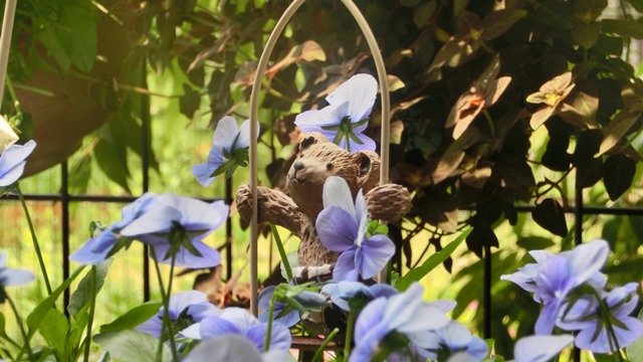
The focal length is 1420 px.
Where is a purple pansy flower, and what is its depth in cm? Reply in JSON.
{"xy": [241, 329], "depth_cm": 64.4}
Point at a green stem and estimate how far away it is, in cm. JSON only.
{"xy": [35, 241], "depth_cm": 74.0}
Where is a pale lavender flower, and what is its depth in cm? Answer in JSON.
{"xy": [179, 229], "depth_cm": 62.4}
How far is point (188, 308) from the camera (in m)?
0.715
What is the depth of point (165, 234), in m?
0.625
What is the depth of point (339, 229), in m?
0.670
